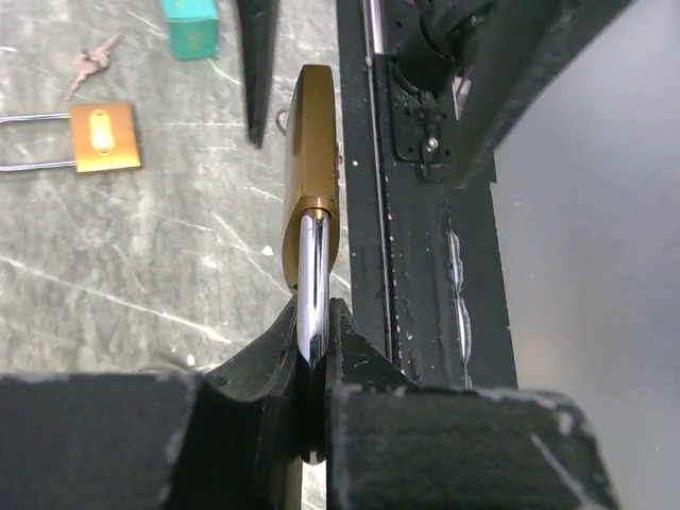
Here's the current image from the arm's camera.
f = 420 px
What's the camera depth reading for the surface at (x=599, y=136)? In centimetres, please. -> 48.0
What's the camera depth reading for the surface at (x=33, y=342)? In centimetres, please. -> 29.8
What's the camera depth reading for the surface at (x=666, y=346)? In centimetres, please. -> 44.6
What's the camera depth reading for the surface at (x=188, y=84)? In centimetres, please. -> 36.6
What's the camera depth reading for the surface at (x=238, y=133)? In centimetres, please. -> 36.9
What's the camera depth reading for the surface at (x=65, y=222)? In centimetres, please. -> 31.8
Is the surface at (x=183, y=412) less than 1.5 centimeters from the camera? -> Nope.
